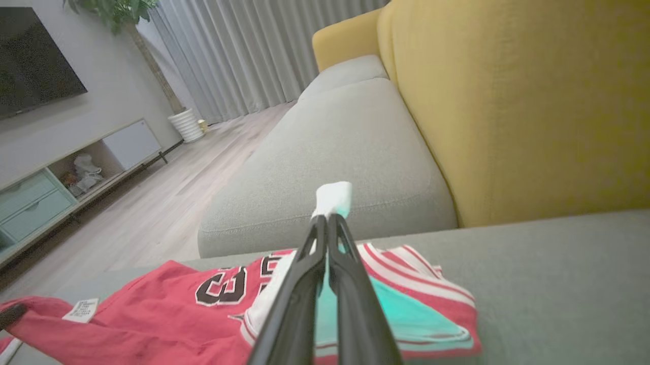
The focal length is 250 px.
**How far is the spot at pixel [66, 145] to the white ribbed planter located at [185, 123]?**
It's about 1.281 m.

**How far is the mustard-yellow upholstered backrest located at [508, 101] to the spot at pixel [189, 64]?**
It's about 4.354 m.

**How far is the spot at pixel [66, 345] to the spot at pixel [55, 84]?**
It's about 2.993 m.

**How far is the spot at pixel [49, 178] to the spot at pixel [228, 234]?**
It's about 2.118 m.

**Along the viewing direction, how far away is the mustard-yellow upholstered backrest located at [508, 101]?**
Looks like 0.291 m.

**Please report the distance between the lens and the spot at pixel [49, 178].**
Approximately 1.687 m.

